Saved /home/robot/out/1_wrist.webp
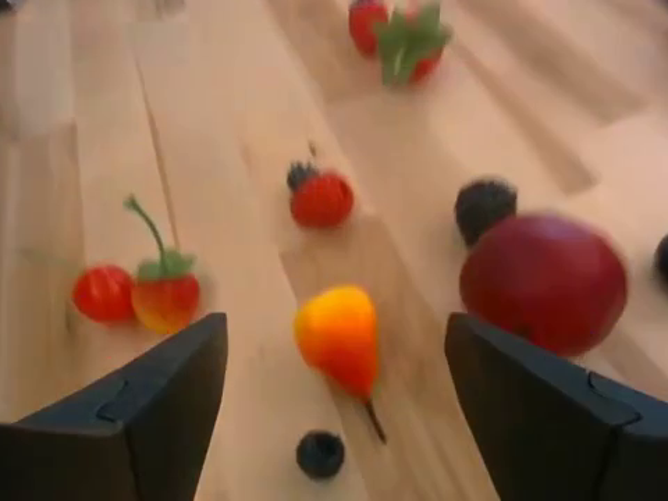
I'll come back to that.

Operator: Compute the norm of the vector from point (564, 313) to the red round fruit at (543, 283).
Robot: 1.0 centimeters
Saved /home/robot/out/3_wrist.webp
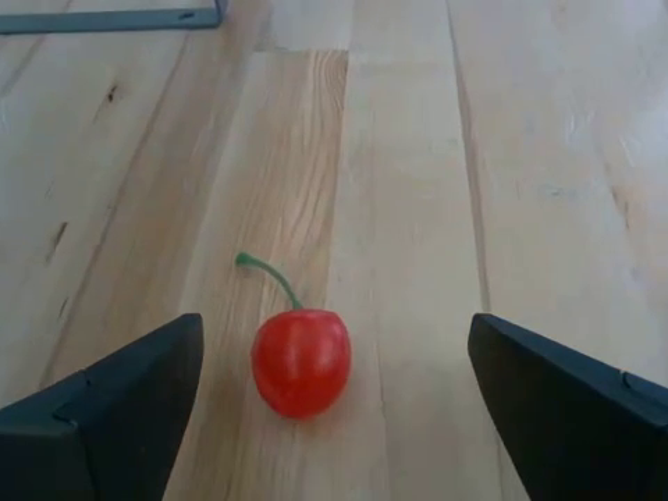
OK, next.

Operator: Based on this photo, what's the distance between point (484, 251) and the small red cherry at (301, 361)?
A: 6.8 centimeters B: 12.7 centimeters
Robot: A
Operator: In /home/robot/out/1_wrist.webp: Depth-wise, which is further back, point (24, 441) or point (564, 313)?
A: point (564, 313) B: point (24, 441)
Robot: A
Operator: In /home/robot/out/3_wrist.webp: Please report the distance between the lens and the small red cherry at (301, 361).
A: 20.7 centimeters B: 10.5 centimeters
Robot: B
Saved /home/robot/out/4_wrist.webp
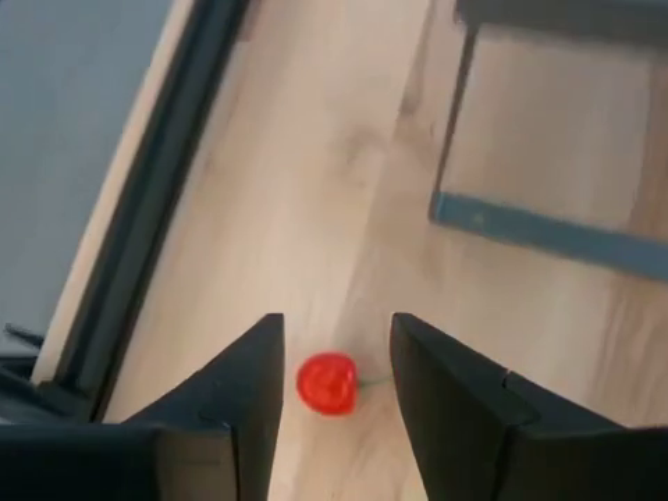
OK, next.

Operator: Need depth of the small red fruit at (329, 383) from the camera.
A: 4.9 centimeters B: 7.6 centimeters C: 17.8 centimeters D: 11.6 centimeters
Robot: C
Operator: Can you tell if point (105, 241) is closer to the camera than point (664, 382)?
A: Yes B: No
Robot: B
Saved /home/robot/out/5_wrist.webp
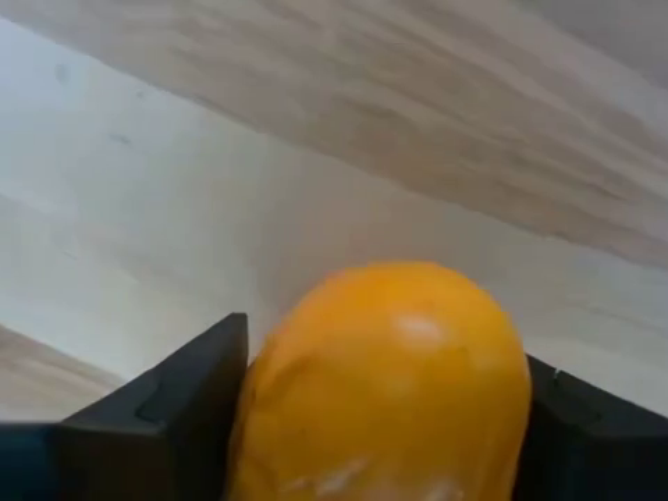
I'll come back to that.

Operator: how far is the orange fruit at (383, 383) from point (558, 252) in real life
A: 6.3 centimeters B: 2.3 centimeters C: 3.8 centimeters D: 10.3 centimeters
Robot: A
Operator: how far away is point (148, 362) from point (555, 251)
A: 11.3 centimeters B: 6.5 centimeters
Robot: A
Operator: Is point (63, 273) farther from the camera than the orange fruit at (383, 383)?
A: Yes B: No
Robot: A
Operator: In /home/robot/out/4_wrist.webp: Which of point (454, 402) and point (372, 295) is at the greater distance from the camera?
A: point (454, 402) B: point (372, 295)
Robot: B
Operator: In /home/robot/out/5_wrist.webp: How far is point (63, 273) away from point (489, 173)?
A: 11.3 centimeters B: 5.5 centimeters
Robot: A
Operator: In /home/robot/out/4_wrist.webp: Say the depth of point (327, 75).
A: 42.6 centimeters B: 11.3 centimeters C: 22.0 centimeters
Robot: C
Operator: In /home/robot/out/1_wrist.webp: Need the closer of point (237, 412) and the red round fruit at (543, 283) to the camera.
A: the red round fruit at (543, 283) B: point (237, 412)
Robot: A
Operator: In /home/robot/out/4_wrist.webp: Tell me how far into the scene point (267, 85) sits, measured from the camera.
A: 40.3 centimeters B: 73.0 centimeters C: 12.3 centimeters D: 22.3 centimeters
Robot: D
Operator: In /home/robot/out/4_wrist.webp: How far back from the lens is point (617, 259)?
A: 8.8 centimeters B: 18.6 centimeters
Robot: B
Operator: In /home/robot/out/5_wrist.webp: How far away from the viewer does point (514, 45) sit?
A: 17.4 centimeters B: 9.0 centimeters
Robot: B
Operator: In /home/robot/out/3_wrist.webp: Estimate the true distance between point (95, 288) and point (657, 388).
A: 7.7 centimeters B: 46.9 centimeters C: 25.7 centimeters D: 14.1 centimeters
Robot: D
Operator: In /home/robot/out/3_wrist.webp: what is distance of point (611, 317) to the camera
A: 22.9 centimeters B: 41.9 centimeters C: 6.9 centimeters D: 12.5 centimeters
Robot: D
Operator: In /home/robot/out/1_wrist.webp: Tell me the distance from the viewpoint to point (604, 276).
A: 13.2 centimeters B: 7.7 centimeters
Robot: A
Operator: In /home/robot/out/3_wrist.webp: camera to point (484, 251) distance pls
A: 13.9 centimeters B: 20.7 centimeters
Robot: A
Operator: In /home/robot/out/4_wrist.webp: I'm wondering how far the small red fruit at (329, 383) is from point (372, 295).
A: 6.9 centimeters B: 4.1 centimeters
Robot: B
